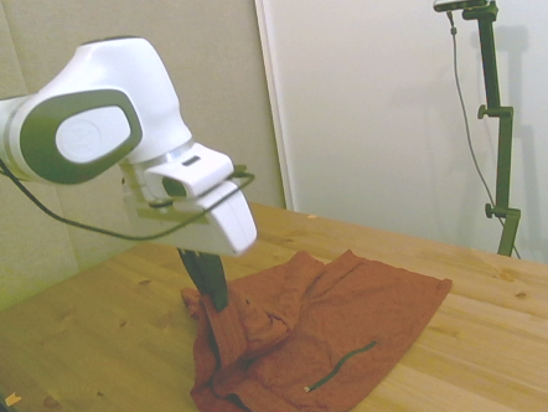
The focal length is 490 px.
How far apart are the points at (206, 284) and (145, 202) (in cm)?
12.6
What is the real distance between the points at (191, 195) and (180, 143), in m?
0.066
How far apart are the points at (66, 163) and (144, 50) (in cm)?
14.4
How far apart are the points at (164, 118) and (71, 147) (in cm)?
10.5
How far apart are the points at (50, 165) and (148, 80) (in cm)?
12.9
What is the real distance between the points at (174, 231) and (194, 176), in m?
0.113
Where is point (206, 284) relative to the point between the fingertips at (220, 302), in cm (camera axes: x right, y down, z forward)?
-1.3, -2.8, -2.1
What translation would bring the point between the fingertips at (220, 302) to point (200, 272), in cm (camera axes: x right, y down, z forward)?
-2.0, -4.5, -2.4
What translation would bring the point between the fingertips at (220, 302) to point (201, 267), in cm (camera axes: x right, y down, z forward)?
-1.7, -5.2, -3.1
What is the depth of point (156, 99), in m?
0.520
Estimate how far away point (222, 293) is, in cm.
61.8
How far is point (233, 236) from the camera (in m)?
0.520
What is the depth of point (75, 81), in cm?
47.4
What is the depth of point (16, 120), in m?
0.457
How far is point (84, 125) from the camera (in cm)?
45.7
